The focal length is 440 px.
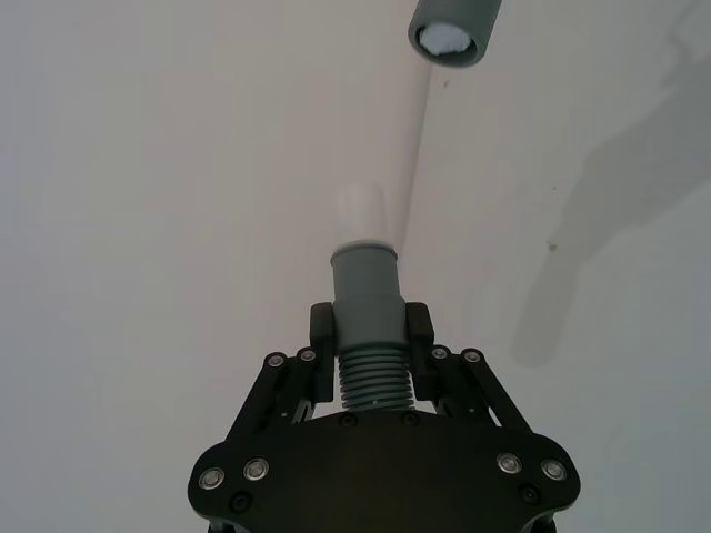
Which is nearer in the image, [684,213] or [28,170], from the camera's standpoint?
[684,213]

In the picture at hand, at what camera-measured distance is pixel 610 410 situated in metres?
0.202

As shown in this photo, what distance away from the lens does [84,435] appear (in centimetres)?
32.7

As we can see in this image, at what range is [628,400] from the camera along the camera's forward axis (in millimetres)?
198

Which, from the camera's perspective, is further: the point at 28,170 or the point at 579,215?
the point at 28,170

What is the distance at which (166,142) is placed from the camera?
1.268 ft

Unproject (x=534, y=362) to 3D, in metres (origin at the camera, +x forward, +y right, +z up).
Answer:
(0.245, 0.102, -0.053)

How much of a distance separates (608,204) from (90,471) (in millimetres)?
400

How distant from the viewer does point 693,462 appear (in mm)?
170

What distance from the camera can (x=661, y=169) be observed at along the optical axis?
0.794 feet

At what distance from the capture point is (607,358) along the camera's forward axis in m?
0.215

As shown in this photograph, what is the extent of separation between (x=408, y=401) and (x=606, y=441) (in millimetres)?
116

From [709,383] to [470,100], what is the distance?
28.9 cm

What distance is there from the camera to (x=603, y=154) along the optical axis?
0.917 ft

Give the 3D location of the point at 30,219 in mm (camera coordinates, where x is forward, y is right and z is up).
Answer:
(374, -280, 43)

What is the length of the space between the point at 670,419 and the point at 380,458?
0.154m
